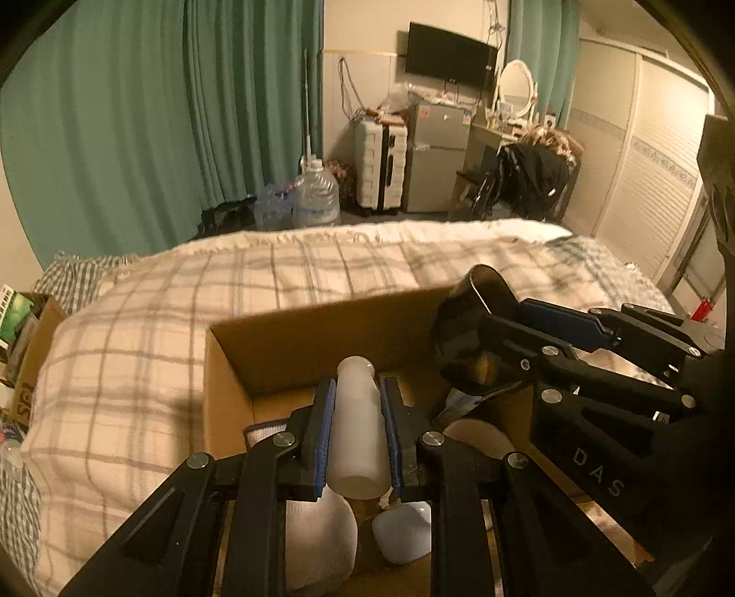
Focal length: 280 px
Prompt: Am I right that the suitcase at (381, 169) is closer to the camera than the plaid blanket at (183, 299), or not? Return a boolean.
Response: False

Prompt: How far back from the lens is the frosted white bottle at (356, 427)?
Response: Approximately 9.2 cm

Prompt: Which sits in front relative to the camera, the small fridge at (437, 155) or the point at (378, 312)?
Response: The point at (378, 312)

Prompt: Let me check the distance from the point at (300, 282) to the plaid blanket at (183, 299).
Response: Approximately 13.3 cm

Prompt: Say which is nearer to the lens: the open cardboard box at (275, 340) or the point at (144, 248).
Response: The open cardboard box at (275, 340)

